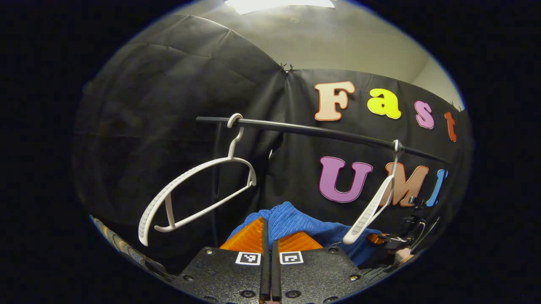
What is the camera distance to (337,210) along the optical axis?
0.64 metres

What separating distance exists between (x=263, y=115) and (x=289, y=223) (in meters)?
0.70

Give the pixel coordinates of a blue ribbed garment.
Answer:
[295,219]

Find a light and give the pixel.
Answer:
(278,4)

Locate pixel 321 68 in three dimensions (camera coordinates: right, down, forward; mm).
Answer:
(402, -770, 802)

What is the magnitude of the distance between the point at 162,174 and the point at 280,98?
0.84 metres

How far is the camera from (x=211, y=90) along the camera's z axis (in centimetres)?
43.4

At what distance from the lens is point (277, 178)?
873mm

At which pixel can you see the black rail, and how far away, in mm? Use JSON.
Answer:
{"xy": [321, 131], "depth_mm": 213}

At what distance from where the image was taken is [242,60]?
20.52 inches

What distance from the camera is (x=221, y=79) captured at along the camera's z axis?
0.46 metres

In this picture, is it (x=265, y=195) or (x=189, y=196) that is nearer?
(x=189, y=196)

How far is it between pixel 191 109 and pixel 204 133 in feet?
0.37

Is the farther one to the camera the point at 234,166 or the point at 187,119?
the point at 234,166

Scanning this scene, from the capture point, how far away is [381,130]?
0.54m

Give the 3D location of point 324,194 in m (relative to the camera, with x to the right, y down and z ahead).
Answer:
(0.306, 0.263, 0.698)

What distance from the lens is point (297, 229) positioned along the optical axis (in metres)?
0.10

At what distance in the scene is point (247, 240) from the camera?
0.09m

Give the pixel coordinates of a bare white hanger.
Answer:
[198,190]

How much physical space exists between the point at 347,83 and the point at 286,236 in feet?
3.06

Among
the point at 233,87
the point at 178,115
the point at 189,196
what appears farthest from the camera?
the point at 233,87
